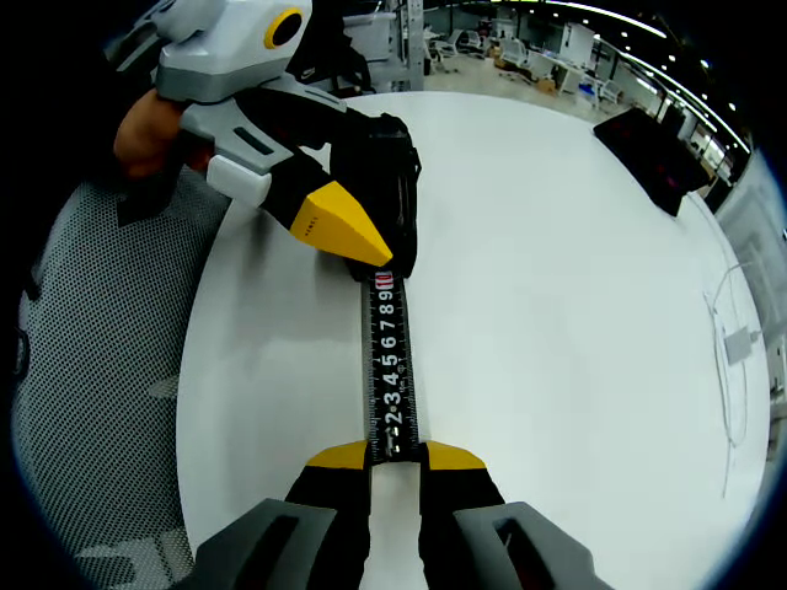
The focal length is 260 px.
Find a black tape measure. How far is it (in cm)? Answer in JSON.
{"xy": [391, 414], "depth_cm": 11.1}
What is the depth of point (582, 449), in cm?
11.6
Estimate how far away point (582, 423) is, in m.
0.123
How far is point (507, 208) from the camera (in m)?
0.196
